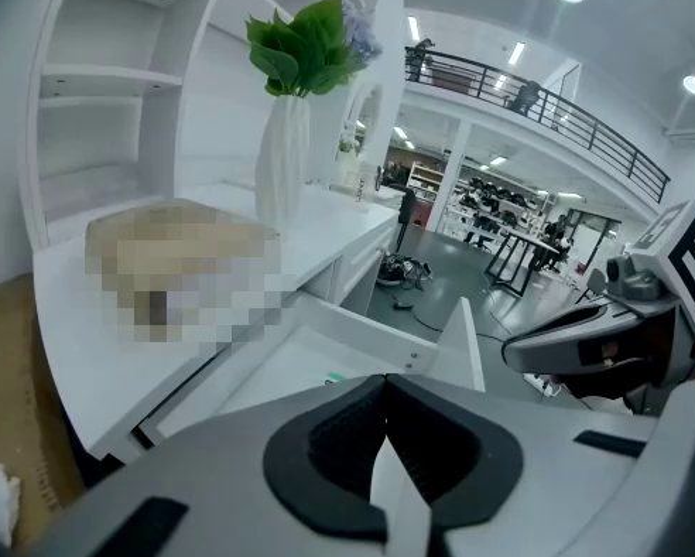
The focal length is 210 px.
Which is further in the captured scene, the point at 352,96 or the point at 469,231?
the point at 469,231

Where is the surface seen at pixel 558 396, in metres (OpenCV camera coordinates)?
(1.514, 0.895, 1.008)

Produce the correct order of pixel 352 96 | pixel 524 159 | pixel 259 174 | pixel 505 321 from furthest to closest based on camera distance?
pixel 524 159, pixel 505 321, pixel 352 96, pixel 259 174

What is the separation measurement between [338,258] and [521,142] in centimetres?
494.3

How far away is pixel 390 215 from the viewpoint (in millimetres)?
755

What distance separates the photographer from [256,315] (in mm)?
202

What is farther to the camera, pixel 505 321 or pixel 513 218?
pixel 513 218

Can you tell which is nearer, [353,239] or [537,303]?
[353,239]

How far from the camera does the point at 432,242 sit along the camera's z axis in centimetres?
355.8

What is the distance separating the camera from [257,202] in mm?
296

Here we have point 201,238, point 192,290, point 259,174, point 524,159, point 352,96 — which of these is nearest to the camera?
point 192,290

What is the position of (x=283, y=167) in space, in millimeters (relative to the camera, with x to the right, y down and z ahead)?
(-89, -148, 267)

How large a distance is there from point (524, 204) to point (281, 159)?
17.245 feet

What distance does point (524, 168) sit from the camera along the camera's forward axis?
3.42 m

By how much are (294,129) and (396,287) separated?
1726 millimetres

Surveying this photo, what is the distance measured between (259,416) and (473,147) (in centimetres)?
547.3

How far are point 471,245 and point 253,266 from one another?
4.74 m

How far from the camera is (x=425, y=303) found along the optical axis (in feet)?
5.71

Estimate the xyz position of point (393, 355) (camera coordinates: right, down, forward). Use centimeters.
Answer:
(8.9, 15.4, 40.5)

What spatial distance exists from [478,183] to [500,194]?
55.9cm

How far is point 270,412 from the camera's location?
3.00 inches

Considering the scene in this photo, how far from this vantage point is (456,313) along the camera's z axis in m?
0.33

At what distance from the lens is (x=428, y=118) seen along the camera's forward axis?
3.67 m
